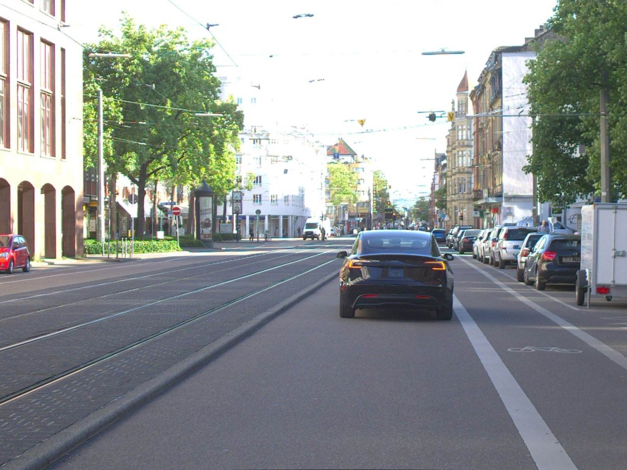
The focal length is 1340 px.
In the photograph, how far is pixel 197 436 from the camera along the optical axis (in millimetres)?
9750

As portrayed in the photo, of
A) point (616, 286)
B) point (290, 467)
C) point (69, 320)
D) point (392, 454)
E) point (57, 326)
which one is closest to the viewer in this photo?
point (290, 467)

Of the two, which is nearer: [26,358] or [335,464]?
[335,464]

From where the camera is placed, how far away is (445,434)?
10169mm

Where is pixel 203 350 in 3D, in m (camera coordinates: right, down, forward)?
(-1.28, 1.35, 15.72)

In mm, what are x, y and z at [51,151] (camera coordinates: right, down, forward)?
(-12088, -3814, 62090)

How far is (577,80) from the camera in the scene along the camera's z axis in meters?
48.1

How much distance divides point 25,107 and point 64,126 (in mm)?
7259

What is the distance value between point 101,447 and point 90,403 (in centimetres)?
195

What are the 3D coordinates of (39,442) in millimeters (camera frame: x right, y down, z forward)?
(-1845, 1393, 9085)

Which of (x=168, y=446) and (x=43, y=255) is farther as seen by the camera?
(x=43, y=255)

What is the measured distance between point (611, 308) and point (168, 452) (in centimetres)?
1821

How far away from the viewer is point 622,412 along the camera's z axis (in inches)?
450

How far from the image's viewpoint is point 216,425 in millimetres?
10295

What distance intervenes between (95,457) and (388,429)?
2434mm

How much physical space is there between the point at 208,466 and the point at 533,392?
5189 millimetres

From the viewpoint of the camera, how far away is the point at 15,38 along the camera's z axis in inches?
2265

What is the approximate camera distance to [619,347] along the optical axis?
17859 mm

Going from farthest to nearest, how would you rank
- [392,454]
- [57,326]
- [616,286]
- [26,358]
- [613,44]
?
[613,44], [616,286], [57,326], [26,358], [392,454]

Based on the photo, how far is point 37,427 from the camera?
961cm

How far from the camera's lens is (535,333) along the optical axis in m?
20.3

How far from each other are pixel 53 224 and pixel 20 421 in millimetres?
53004

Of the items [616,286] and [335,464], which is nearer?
[335,464]
